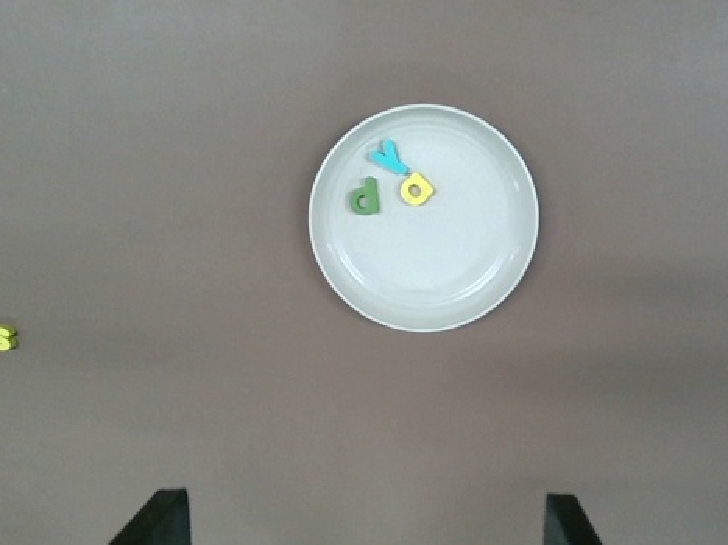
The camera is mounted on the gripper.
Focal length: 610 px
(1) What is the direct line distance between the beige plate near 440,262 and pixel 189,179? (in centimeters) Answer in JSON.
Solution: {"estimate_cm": 23.7}
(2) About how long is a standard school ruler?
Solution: About 30 cm
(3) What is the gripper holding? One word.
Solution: Nothing
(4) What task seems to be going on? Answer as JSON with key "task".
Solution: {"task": "placing toy letters on a plate"}
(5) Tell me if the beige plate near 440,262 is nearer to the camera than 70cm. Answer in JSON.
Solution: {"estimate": true}
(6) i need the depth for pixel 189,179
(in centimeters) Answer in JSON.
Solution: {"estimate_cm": 55.6}
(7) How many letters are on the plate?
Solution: Three letters
